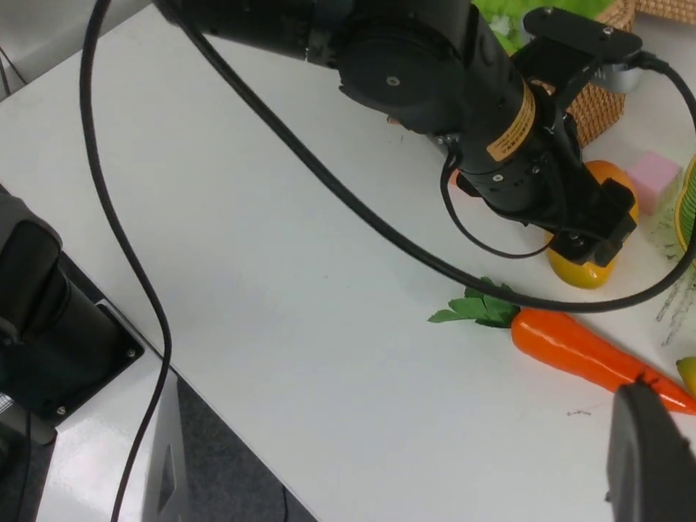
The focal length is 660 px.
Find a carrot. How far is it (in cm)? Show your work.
Position in the image: (552, 338)
Edge pixels: (453, 300), (683, 389)
Span in pixels = √((683 - 453)² + (389 - 300)²) = 247 px
Real span ≈ 17.6 cm
Distance from the camera = focal length · real span / span in pixels = 660 · 17.6 / 247 = 47.0 cm
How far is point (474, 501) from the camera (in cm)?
46.5
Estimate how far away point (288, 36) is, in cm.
27.9
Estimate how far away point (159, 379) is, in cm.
57.8
